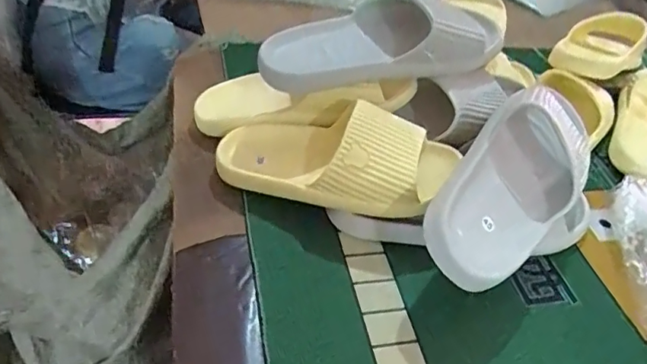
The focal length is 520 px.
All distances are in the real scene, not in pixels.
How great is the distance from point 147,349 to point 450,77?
0.500 m

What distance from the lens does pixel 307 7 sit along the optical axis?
38.37 inches

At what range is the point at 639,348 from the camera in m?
0.446

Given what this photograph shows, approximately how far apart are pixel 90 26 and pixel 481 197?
927mm

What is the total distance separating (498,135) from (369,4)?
0.649 ft

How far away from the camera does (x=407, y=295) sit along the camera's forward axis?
465 millimetres

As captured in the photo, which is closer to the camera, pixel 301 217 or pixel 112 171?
pixel 301 217

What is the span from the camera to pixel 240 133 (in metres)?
0.555

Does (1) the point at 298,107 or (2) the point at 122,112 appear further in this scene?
(2) the point at 122,112

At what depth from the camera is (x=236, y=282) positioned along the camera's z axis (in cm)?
45.3

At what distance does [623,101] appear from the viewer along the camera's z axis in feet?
2.359

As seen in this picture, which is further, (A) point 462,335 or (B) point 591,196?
(B) point 591,196

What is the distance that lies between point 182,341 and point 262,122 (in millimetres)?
242

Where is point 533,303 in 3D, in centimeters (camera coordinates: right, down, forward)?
(18.8, 10.9, 47.1)

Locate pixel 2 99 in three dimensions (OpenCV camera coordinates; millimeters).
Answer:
(-518, -133, 846)

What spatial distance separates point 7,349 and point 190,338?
47.7 centimetres

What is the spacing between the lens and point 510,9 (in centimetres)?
100.4

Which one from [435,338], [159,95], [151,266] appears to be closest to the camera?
[435,338]

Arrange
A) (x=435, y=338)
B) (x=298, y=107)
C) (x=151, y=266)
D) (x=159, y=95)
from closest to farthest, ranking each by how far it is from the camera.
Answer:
1. (x=435, y=338)
2. (x=298, y=107)
3. (x=151, y=266)
4. (x=159, y=95)

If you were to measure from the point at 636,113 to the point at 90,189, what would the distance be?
92.0cm

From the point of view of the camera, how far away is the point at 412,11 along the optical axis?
1.677 ft

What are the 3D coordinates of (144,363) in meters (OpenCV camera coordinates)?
(-0.232, 0.235, 0.678)

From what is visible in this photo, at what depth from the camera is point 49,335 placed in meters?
0.682
